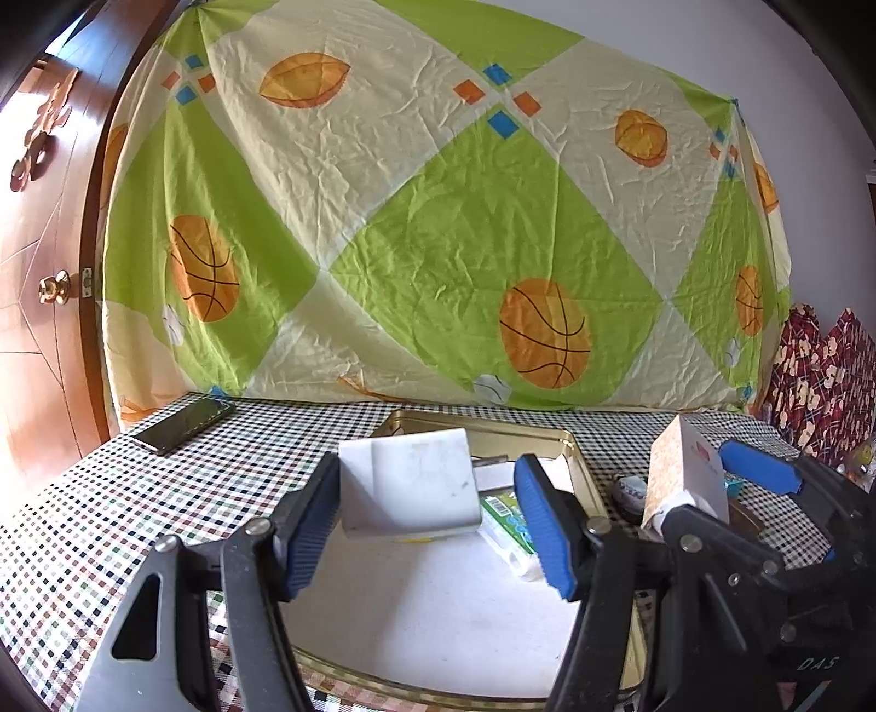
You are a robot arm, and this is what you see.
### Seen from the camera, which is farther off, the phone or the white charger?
The phone.

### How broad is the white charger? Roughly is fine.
Around 5 cm.

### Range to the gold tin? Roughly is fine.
Around 31 cm.

